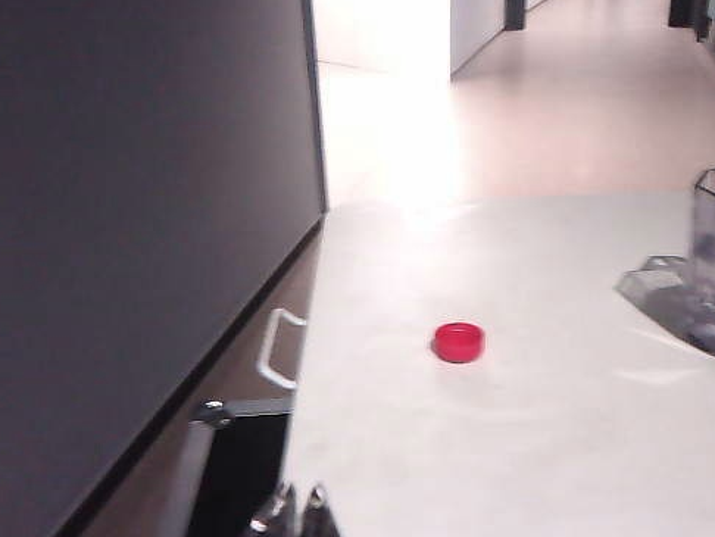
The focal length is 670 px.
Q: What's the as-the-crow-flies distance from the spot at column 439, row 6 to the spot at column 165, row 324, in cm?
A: About 349.6 cm
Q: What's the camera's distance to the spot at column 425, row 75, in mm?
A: About 4649 mm
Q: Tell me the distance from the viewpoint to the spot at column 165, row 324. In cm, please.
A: About 164.2 cm
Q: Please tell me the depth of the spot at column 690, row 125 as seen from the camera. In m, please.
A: About 3.524 m
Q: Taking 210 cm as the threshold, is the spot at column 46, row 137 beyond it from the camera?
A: No
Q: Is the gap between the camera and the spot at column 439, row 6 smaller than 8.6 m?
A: Yes
